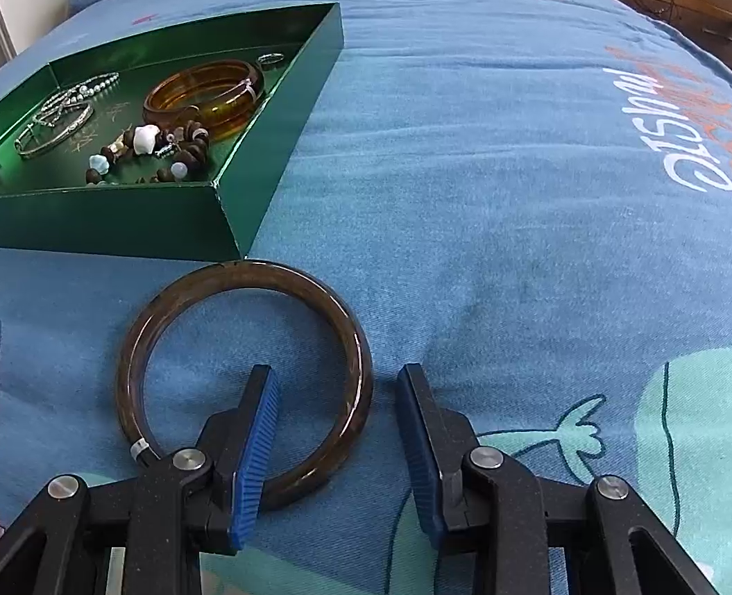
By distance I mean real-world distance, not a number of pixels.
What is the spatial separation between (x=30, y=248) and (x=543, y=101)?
0.906 ft

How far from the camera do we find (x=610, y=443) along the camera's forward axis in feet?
0.308

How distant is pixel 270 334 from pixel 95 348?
0.063 m

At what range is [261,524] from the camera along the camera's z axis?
0.092m

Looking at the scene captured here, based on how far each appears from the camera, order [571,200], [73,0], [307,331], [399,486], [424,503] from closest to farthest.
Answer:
1. [424,503]
2. [399,486]
3. [307,331]
4. [571,200]
5. [73,0]

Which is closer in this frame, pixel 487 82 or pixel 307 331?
pixel 307 331

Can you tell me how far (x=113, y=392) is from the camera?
109 mm

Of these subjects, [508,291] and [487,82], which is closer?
[508,291]

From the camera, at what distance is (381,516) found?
0.301 feet

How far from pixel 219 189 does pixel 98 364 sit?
0.070 meters

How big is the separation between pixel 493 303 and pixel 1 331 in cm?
18.8

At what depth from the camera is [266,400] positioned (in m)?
0.101

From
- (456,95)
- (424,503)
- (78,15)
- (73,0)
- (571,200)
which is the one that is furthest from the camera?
(73,0)

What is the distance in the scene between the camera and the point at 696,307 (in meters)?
0.114

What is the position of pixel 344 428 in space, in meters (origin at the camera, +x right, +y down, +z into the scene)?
(-0.005, 0.032, 0.101)

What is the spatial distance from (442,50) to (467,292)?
0.214 metres

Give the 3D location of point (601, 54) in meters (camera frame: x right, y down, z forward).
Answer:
(0.187, -0.183, 0.256)

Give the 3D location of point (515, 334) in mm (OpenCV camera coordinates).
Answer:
(43, 11, 118)

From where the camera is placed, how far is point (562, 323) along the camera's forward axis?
0.388 ft

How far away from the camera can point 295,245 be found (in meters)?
0.146

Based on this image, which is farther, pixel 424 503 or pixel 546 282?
pixel 546 282

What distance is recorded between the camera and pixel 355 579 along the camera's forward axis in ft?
0.272

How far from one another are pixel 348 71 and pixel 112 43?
0.225m
